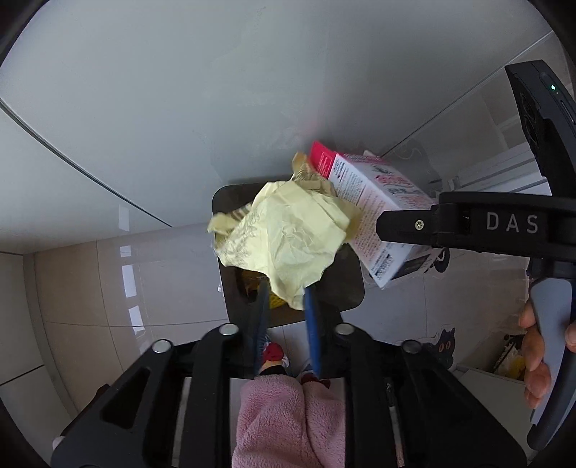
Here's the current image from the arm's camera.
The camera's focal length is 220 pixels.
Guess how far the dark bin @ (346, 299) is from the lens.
31.8 cm.

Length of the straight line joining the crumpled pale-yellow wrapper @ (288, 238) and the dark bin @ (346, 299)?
24.0 cm.

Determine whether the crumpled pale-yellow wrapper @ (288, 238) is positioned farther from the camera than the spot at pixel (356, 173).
No.

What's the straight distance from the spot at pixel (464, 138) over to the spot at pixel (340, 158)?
23.5 cm.

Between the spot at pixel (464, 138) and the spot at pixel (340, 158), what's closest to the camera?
The spot at pixel (340, 158).

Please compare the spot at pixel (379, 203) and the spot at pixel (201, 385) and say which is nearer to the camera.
The spot at pixel (201, 385).

